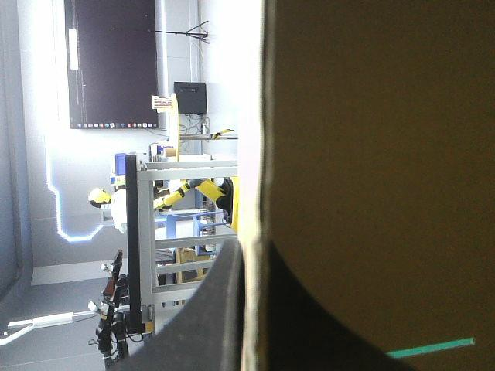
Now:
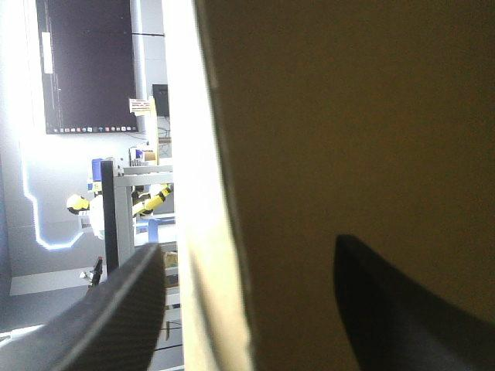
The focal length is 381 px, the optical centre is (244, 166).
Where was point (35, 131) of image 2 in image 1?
[60, 126]
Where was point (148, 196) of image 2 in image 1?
[168, 192]
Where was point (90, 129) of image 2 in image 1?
[112, 125]
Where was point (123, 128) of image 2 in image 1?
[144, 125]
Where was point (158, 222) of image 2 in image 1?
[176, 218]
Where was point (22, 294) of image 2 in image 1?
[43, 284]
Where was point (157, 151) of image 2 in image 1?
[178, 148]
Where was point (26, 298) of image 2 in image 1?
[47, 288]
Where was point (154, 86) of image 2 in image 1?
[176, 83]
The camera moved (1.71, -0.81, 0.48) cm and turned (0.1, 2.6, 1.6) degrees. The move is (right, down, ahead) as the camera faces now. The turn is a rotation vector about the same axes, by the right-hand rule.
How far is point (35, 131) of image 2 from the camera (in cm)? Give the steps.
In image 1: (60, 126)
Lens distortion: small
Without the rotation = (60, 126) rotated by (-0.1, -2.6, -1.6) degrees = (37, 131)
Disparity in x = 37 - 35 = 2 px, too small to triangulate
Depth by eye ≈ 457.4 cm
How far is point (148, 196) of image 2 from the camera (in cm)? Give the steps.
In image 1: (168, 192)
Lens distortion: small
Without the rotation = (168, 192) rotated by (-0.1, -2.6, -1.6) degrees = (151, 195)
Disparity in x = 151 - 148 = 3 px, too small to triangulate
Depth by eye ≈ 319.3 cm
